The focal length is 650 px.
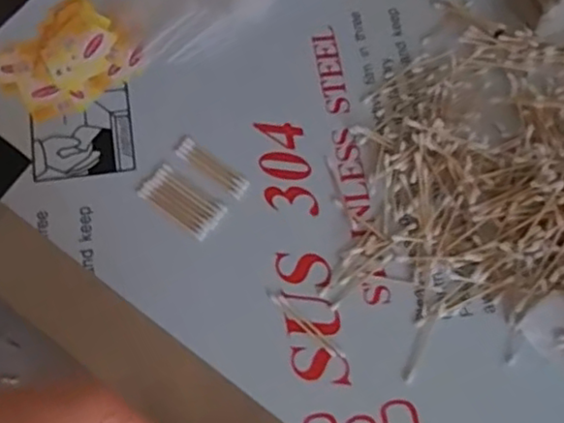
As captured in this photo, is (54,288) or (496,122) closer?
(54,288)

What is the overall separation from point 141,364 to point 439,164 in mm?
313

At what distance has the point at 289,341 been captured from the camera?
0.538m

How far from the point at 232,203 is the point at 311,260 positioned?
85 mm

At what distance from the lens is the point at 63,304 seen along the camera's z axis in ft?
1.768

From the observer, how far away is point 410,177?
58.4cm

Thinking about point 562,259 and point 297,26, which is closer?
point 562,259

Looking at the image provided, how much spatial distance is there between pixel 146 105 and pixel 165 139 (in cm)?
3.9

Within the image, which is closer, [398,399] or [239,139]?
[398,399]

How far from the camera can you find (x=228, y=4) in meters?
0.638

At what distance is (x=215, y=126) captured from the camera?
0.597 m

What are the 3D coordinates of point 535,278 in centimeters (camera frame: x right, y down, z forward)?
(21.1, 5.7, 56.0)

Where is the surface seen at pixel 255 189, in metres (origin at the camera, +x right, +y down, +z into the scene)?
(-0.024, -0.019, 0.578)

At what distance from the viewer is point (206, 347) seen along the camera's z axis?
1.793 ft

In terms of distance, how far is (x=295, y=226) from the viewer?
0.569 meters

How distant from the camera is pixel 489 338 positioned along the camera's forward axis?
0.553m

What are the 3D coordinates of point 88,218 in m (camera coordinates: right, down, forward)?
(-0.167, 0.006, 0.555)

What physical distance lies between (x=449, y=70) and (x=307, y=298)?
0.264m

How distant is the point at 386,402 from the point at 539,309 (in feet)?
0.468

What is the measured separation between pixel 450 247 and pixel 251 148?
19.4 cm

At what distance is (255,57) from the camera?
24.69 inches
